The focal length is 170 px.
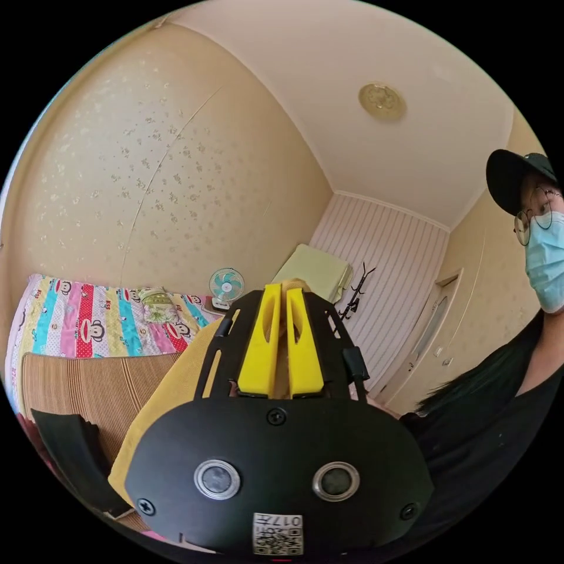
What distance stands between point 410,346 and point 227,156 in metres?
3.332

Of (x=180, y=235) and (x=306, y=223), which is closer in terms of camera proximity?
(x=180, y=235)

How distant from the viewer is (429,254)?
1.910 m

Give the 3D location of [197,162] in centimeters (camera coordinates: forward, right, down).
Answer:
(107.1, -75.3, -109.1)

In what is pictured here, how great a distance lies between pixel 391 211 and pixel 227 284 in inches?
106.74

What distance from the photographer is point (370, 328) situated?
7.559ft

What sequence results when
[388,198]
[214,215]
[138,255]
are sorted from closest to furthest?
[138,255] → [214,215] → [388,198]

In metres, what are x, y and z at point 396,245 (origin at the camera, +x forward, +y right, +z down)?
(2.173, 1.740, -0.660)

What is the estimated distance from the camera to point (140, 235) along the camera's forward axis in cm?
101.1

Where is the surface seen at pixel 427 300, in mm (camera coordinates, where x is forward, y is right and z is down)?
(1898, 2118, 186)

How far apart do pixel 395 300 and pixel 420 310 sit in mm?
428

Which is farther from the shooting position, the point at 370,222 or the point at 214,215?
the point at 370,222

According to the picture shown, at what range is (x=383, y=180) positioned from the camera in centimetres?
178.5

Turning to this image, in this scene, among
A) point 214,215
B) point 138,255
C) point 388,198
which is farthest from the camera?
point 388,198

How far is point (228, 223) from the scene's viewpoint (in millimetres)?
1608

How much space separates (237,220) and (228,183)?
41.9 cm

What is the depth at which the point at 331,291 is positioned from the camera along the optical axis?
2.276 metres

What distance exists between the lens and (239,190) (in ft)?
4.955

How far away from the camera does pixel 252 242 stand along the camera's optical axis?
6.467 ft

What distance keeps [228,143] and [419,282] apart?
2972 millimetres

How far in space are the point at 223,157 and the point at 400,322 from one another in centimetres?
303.7

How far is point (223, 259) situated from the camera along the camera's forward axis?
177.0cm

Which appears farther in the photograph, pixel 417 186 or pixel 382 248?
pixel 382 248
